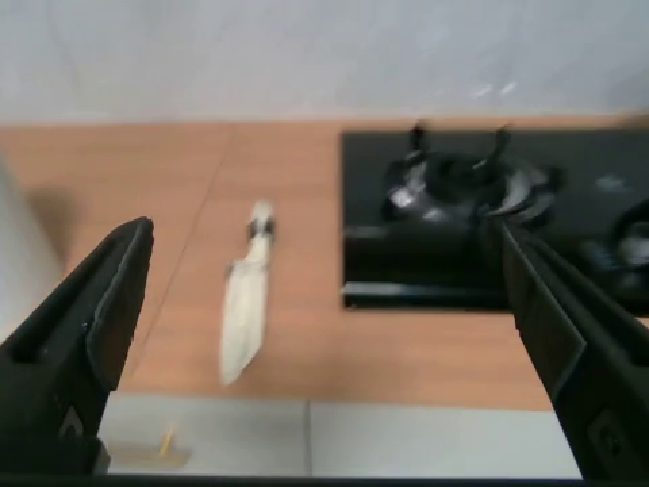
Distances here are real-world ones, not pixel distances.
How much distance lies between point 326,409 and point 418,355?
0.105m

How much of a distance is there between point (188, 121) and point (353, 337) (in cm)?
57.5

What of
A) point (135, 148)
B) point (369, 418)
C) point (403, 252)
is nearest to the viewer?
point (369, 418)

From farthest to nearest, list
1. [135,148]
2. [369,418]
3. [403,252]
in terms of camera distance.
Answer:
[135,148] > [403,252] > [369,418]

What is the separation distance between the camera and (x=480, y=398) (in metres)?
0.403

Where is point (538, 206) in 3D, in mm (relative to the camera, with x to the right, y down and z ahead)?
(284, -50, 612)

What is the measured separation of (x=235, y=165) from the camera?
27.39 inches

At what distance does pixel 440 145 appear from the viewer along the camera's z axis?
72.7cm

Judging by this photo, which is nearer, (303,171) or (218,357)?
(218,357)

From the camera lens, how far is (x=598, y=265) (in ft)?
1.741

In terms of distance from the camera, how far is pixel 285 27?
75.6cm

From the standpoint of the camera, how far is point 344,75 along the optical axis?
818mm

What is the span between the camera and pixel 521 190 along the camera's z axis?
2.083 feet

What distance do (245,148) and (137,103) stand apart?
11.08 inches

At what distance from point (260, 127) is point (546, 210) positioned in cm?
48.2

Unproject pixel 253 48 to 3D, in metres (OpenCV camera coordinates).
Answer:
(-0.127, -0.348, 0.777)

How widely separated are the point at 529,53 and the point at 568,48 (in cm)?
6.5

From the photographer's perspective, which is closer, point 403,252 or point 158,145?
point 403,252

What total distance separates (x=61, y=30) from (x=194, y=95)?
0.252 metres

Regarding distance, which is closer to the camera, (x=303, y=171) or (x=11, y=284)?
(x=11, y=284)

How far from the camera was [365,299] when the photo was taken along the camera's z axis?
0.483 metres

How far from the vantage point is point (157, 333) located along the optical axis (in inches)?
17.42

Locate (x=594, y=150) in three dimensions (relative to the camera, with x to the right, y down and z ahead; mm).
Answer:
(425, -147, 733)
